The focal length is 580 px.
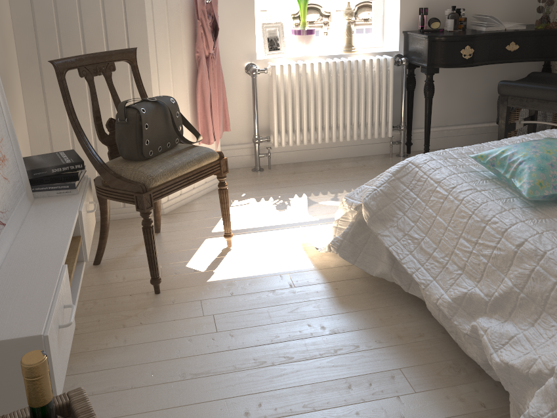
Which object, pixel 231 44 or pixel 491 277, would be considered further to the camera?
pixel 231 44

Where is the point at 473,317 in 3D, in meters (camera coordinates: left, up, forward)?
(-0.54, -0.30, 1.68)

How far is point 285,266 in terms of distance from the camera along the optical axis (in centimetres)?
250

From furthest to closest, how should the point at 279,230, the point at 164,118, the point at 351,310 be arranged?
the point at 279,230 → the point at 164,118 → the point at 351,310

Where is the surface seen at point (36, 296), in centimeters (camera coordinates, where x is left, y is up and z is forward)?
(59, -21, 144)

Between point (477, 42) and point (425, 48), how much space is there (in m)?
0.30

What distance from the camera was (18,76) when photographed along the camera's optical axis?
264 cm

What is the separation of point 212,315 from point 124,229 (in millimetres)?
944

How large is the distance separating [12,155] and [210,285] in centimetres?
91

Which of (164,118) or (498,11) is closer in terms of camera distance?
(164,118)

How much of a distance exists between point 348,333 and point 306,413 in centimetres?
40

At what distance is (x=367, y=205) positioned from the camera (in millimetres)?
2196

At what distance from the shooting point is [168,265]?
8.32 ft

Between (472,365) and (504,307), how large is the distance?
366 millimetres

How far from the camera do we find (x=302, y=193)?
3.29 meters

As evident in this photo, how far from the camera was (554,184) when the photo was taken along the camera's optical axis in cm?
173

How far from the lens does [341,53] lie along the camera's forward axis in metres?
3.68

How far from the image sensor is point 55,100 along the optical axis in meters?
2.74

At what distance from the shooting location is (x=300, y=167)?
374 cm

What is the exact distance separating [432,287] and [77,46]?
1938 millimetres

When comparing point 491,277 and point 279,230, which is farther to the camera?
point 279,230

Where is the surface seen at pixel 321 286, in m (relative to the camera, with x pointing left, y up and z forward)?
(-0.17, -0.30, 2.34)

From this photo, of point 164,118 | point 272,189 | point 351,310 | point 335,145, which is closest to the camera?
point 351,310
